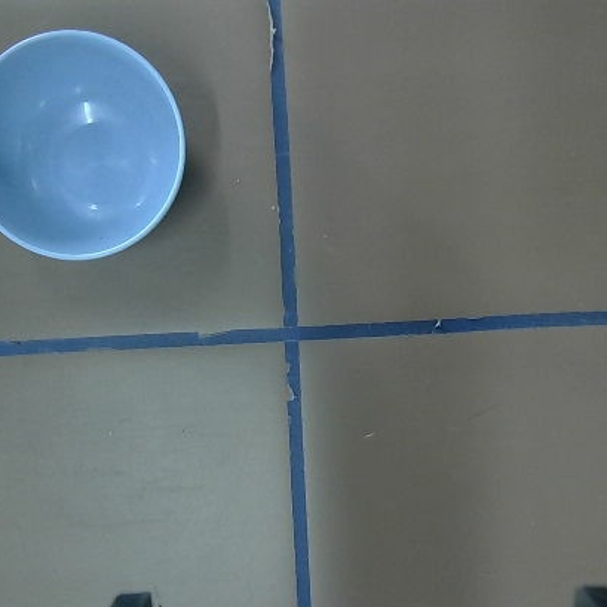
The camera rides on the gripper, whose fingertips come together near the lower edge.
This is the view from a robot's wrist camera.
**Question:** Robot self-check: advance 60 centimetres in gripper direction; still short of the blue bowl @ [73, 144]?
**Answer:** No.

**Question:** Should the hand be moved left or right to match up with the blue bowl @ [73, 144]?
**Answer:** left

